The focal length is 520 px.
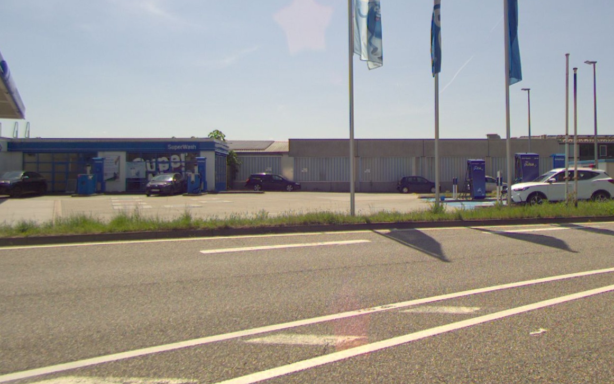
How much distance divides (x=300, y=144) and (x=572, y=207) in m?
34.5

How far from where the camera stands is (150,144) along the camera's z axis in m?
38.8

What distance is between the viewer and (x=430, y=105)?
13.2m

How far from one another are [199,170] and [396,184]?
17.0 metres

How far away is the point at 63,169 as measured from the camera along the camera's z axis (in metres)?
39.2

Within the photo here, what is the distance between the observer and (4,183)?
1319 inches

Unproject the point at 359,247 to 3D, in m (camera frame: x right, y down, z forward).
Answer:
(0.85, 0.85, 8.32)

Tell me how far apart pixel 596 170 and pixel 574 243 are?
45.6 ft

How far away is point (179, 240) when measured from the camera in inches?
344

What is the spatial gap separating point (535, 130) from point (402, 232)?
154ft

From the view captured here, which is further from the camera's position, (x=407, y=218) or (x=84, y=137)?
(x=84, y=137)

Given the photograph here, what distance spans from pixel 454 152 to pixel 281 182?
16013 millimetres

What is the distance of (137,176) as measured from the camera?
1534 inches

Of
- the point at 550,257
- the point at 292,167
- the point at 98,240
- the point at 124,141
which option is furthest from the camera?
the point at 292,167

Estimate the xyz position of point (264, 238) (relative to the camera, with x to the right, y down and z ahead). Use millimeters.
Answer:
(-706, 750, 9090)

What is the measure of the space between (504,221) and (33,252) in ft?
30.9

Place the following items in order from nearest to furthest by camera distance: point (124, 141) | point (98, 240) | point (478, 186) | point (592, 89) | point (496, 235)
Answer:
1. point (98, 240)
2. point (496, 235)
3. point (592, 89)
4. point (478, 186)
5. point (124, 141)

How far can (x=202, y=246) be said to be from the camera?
8.21m

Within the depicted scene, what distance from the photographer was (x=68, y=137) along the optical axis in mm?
38923

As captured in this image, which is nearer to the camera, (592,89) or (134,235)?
(134,235)

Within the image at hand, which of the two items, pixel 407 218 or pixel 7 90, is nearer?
pixel 407 218

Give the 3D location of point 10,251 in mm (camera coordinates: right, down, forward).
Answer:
(-4127, 788, 7694)

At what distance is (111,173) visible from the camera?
39013 mm
